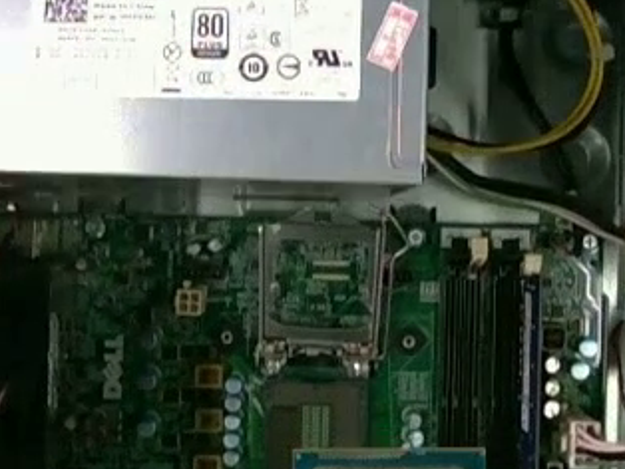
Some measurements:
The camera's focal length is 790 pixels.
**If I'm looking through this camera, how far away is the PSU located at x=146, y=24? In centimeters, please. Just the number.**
18.4

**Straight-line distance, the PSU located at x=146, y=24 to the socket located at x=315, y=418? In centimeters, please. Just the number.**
19.3

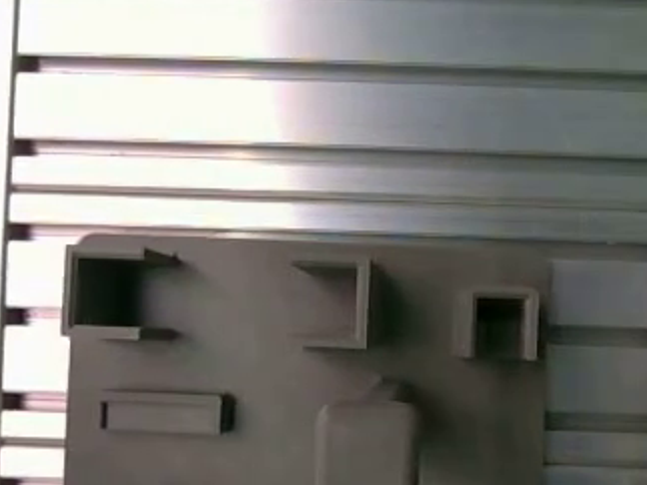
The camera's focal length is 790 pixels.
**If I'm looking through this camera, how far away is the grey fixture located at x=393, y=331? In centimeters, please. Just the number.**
35.9

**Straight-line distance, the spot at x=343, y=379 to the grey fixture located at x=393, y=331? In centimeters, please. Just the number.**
3.2

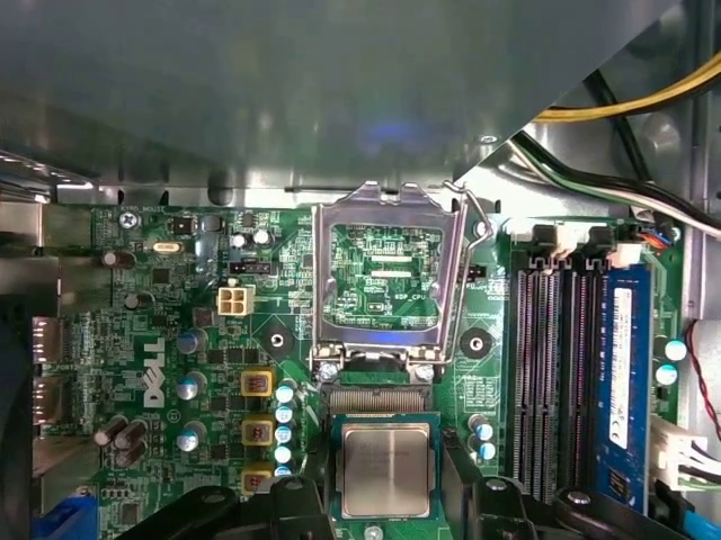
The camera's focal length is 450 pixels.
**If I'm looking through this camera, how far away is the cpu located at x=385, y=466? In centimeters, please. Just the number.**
15.1

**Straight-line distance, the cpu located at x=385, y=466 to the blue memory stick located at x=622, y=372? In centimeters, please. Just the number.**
8.6

